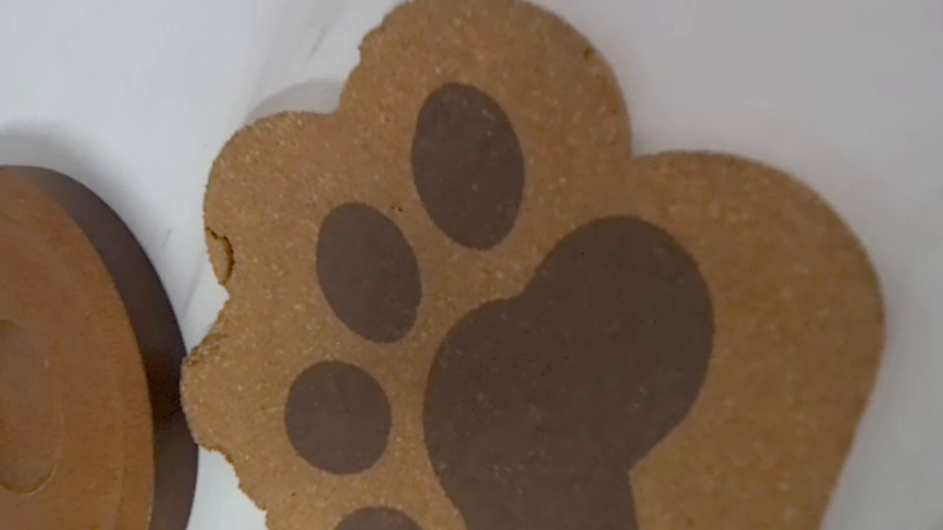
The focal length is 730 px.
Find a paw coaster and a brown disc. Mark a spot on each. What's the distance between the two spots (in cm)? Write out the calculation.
Paw coaster: at (540, 362), depth: about 11.9 cm
Brown disc: at (27, 402), depth: about 17.5 cm
Gap in the image plane: about 11.7 cm
Depth gap = 17.5 - 11.9 = 5.6 cm
Total distance = sqrt(gap in the image plane^2 + depth gap^2) = sqrt(11.7^2 + 5.6^2) = 13.0 cm
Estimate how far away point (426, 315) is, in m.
0.13
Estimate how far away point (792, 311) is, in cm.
10.2
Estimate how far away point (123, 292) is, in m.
0.16
